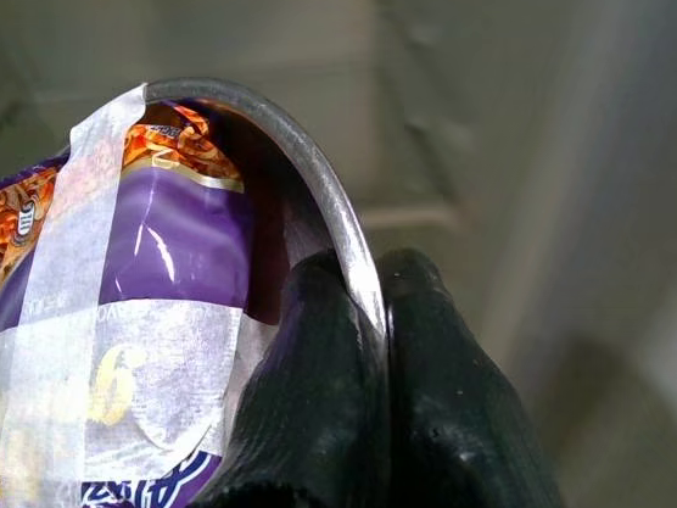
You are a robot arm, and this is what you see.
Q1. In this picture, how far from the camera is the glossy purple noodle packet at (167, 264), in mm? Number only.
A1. 110

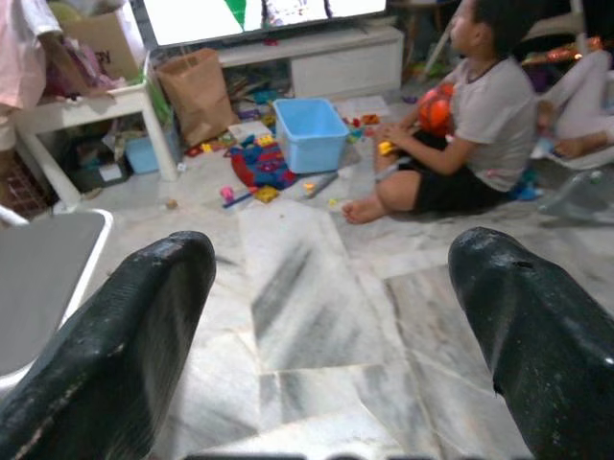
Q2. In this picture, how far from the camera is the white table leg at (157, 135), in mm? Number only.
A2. 1442

